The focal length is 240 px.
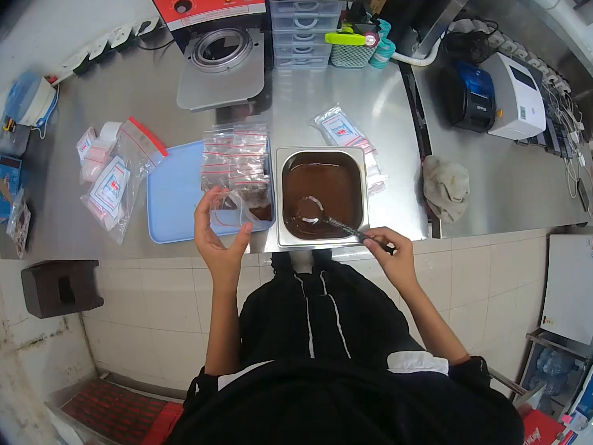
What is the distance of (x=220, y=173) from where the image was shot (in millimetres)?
472

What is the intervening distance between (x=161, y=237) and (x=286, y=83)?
1.758 feet

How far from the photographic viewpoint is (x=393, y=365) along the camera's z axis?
0.577 feet

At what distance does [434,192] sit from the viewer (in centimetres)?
47.6

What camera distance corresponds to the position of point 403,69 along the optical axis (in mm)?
523

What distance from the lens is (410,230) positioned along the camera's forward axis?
1.073 metres

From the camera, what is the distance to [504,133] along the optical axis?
0.441 metres

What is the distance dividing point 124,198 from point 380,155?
0.958 meters

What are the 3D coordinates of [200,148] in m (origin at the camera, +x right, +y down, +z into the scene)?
(-0.213, -0.164, 0.485)

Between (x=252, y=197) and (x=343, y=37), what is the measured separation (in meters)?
0.386

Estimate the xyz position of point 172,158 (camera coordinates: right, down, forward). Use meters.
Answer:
(-0.286, -0.147, 0.486)

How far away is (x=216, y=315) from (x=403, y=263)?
295mm

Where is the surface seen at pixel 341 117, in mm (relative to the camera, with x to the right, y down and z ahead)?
(97, -235, 498)

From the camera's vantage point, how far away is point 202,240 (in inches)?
11.41

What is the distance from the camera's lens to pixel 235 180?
47.0 centimetres

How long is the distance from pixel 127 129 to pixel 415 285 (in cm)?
73.8

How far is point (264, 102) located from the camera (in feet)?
2.094
